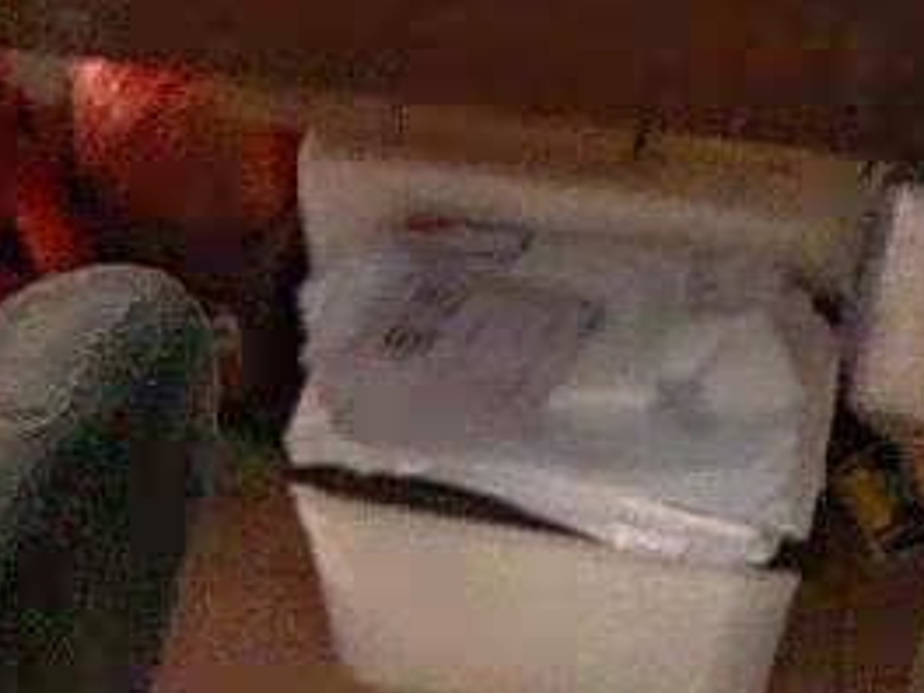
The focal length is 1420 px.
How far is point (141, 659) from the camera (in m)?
0.087
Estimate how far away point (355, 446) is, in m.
0.837
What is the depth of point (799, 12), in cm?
35.8
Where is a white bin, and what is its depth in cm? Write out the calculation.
Pixel: (449, 607)
Opposite edges: (324, 584), (772, 663)
Span in the image = √((772 - 324)² + (663 - 584)²) = 455 px
True span ≈ 29.7 cm
Distance = focal length · true span / span in the image = 1420 · 29.7 / 455 = 92.7 cm
